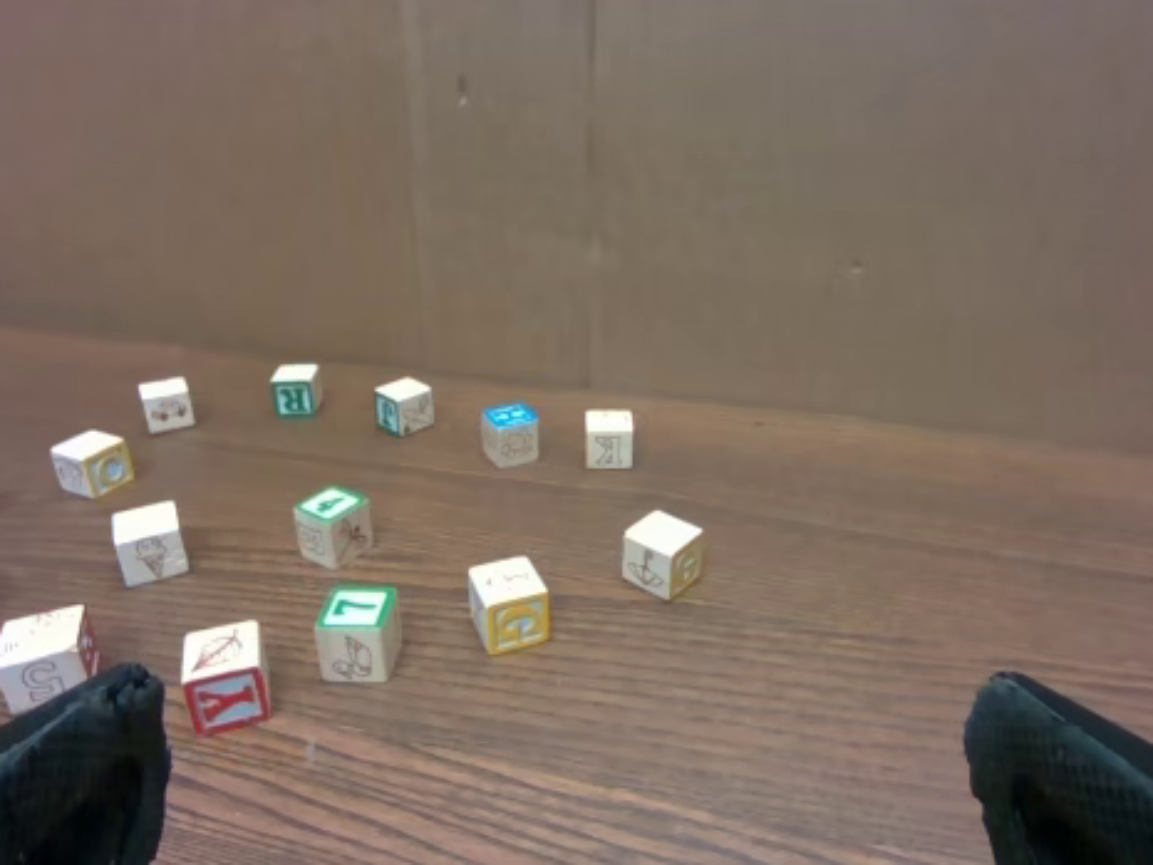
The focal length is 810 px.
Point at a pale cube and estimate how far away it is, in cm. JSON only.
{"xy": [150, 541], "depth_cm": 40.9}
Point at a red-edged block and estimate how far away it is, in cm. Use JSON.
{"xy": [226, 695], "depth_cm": 32.1}
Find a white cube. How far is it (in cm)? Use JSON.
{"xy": [43, 655], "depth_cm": 32.8}
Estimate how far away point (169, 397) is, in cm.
56.4
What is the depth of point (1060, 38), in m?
0.470
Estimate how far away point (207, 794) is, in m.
0.300
